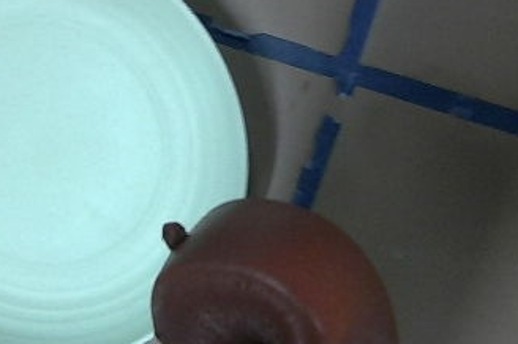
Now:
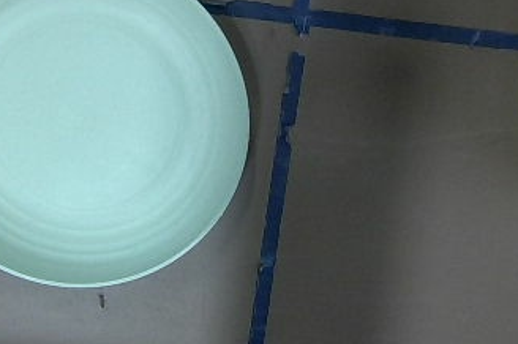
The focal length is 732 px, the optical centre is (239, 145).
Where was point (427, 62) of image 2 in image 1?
[506, 164]
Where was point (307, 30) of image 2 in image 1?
[351, 91]
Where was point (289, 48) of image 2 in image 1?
[323, 109]
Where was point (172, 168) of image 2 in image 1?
[142, 234]
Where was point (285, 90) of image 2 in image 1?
[306, 163]
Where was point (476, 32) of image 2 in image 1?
out of view
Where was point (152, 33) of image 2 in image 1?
[145, 58]
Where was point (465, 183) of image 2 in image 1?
out of view
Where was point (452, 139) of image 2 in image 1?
out of view
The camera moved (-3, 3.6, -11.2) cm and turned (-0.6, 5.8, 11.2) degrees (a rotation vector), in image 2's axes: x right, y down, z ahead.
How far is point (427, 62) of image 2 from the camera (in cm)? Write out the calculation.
Match in image 1: (506, 164)
Lens distortion: small
Without the rotation = (506, 164) rotated by (0.6, -5.8, -11.2) degrees = (423, 112)
Parallax in y = 112 − 62 = 50 px
Pixels from centre = 112 − 145 = -33 px
Depth = (focal length × move down − pixels from centre × move ahead) ÷ parallax = (732 × 3.6 − (-33) × (-11.2)) ÷ 50 = (2635.2 − 369.6) ÷ 50 = 2265.6 ÷ 50 = 45.3 cm
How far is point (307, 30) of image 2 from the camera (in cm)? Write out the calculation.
Match in image 1: (351, 91)
Lens distortion: small
Without the rotation = (351, 91) rotated by (0.6, -5.8, -11.2) degrees = (263, 71)
Parallax in x = 263 − 307 = -44 px
Pixels from centre = 263 − 239 = 24 px
Depth = (focal length × move right − pixels from centre × move ahead) ÷ parallax = (732 × (-3) − 24 × (-11.2)) ÷ (-44) = (-2196 − (-268.8)) ÷ (-44) = -1927.2 ÷ (-44) = 43.8 cm
